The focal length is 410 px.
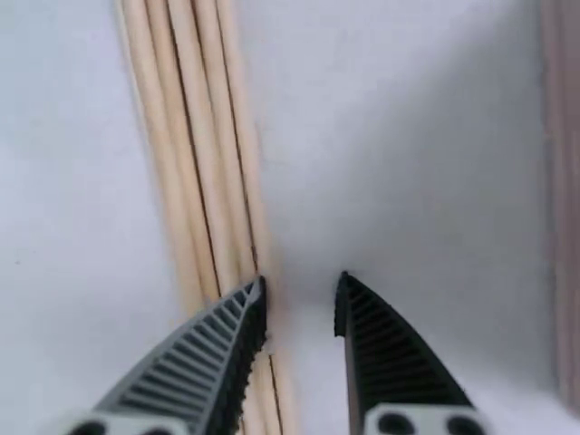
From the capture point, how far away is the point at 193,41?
112mm

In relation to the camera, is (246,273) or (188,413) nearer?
(188,413)

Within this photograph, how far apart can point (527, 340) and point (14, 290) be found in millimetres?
166

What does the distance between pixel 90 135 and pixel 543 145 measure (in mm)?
128

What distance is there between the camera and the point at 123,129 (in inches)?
4.76

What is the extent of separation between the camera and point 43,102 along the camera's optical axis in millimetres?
120

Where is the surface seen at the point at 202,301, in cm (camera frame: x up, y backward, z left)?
(-2.8, -13.2, 2.5)

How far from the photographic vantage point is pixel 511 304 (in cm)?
12.5

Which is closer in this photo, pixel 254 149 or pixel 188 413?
pixel 188 413

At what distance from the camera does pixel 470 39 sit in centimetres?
10.8

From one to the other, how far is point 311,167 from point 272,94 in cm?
2.3

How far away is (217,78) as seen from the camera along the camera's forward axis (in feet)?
0.373

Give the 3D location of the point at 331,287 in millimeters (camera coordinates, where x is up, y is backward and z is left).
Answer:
(-23, -128, -15)

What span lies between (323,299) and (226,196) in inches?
1.75

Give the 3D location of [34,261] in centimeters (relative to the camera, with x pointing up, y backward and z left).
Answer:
(-1.5, -13.4, 8.0)

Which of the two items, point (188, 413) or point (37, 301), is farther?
point (37, 301)

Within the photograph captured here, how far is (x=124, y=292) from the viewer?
135mm

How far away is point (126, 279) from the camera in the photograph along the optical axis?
13.4 cm

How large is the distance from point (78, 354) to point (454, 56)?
0.493 feet

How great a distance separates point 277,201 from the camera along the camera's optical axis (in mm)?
123

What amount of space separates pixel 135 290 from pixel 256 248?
0.142 ft
